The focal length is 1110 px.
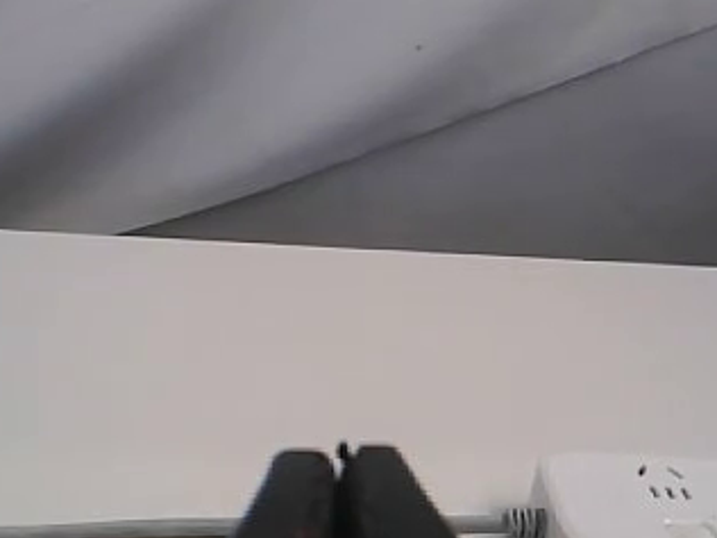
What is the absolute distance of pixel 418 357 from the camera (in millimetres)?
582

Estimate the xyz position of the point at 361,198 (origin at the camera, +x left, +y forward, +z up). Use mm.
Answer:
(-3, 922, 58)

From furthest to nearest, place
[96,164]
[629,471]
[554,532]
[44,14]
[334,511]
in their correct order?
[96,164] > [44,14] > [629,471] > [554,532] > [334,511]

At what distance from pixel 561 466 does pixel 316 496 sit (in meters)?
0.369

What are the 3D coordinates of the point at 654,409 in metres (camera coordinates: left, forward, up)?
(-0.146, 0.559, -0.070)

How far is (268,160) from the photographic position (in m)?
0.893

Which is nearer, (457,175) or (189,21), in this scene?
(189,21)

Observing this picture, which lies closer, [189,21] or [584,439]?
[584,439]

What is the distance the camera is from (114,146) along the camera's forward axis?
859 mm

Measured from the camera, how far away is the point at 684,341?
2.064 ft

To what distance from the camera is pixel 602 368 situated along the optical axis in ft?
1.943

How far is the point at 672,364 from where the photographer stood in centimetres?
60.3

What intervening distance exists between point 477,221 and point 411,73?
0.468ft

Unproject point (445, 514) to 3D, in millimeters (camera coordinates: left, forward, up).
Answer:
(-36, 461, -101)

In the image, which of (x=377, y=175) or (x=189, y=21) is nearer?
(x=189, y=21)

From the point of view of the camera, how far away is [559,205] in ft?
3.128

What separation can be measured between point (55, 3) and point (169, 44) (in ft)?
0.283

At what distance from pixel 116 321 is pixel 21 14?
32.4cm

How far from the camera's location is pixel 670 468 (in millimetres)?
462

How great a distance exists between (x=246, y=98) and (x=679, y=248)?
1.323ft

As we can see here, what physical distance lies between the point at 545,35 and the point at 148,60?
0.312 metres

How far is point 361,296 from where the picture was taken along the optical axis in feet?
2.104

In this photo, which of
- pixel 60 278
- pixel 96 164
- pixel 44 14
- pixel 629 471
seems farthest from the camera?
pixel 96 164
